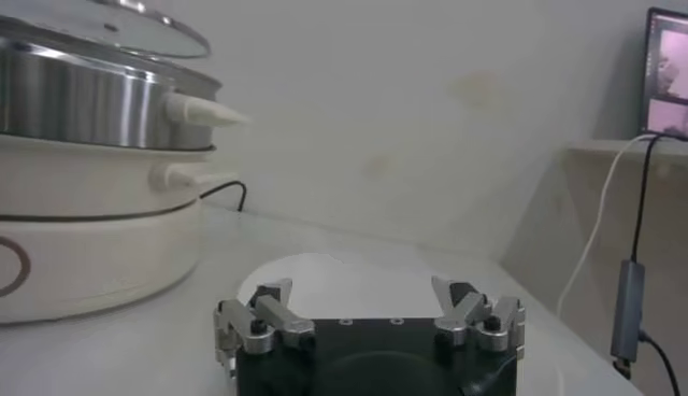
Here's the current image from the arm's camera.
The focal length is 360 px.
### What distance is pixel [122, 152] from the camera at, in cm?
27.7cm

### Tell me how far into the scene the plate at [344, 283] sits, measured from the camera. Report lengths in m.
0.447m

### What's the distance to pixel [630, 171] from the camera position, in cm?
66.6cm

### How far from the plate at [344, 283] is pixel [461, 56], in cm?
48.4cm

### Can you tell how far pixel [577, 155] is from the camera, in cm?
69.3cm

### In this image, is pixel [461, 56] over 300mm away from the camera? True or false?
True

